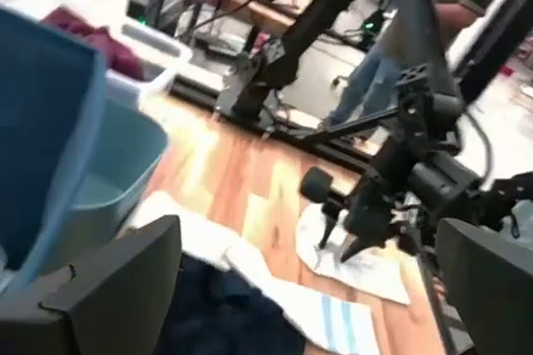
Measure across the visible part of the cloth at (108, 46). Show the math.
Real size ≈ 17.2 cm
Edges: (53, 10), (143, 70)
Apparent size = sqrt((143 - 53)^2 + (70 - 10)^2) = 108 px
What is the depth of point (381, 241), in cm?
54.1
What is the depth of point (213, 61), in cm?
344.5
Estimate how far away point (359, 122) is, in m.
0.861
